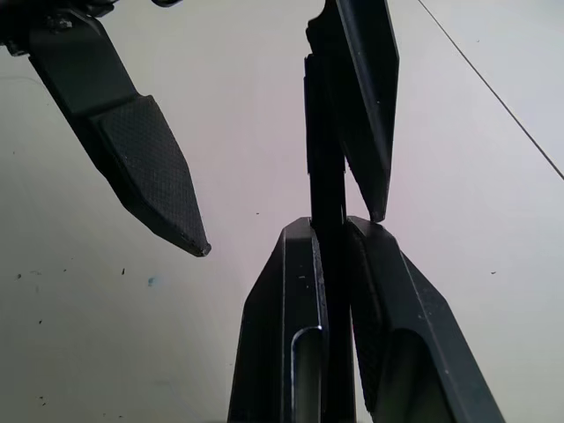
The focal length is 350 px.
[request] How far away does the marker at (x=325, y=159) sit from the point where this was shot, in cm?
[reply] 8.7
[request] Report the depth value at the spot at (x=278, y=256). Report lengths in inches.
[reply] 3.1
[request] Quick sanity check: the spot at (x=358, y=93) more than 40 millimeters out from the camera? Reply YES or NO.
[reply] YES
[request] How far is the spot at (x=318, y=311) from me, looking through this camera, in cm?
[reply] 6.2
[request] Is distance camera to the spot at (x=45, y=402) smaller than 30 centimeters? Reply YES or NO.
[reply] YES
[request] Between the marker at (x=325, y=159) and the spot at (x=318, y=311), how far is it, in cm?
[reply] 4.0
